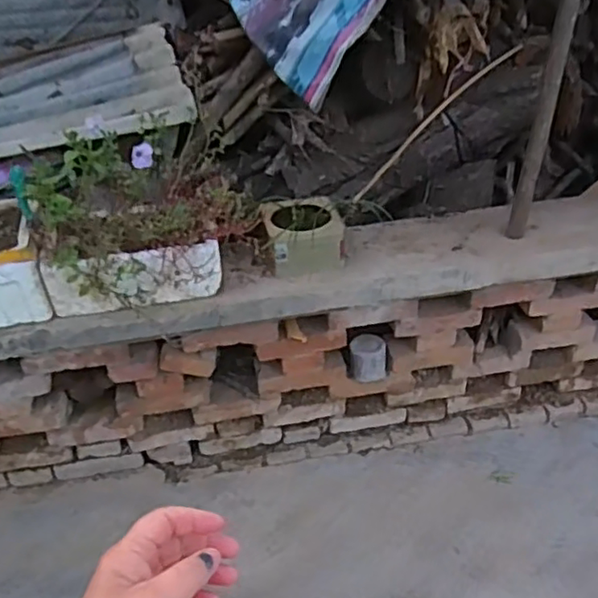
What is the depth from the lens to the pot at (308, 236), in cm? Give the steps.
Edges: (264, 228), (346, 228)
True span parallel to the image plane: about 19.1 cm
Span in pixels = 346 - 264 = 82 px
Focal length: about 630 px
Depth = focal length * true span / span in pixels = 630 * 19.1 / 82 = 146.7 cm
